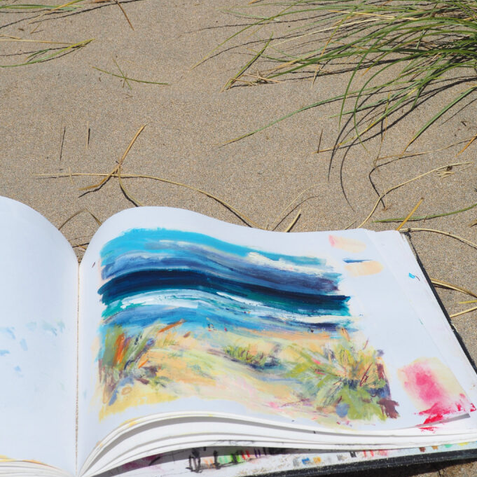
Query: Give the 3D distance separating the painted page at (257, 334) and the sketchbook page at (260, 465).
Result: approx 2.7in
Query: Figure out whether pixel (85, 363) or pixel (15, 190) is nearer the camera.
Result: That would be pixel (85, 363).
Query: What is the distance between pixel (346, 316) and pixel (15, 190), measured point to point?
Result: 9.7in
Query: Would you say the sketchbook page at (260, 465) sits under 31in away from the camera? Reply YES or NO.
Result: YES
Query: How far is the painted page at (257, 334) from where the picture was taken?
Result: Looks like 19.9in.
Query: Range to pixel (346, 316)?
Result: 20.7in, roughly.
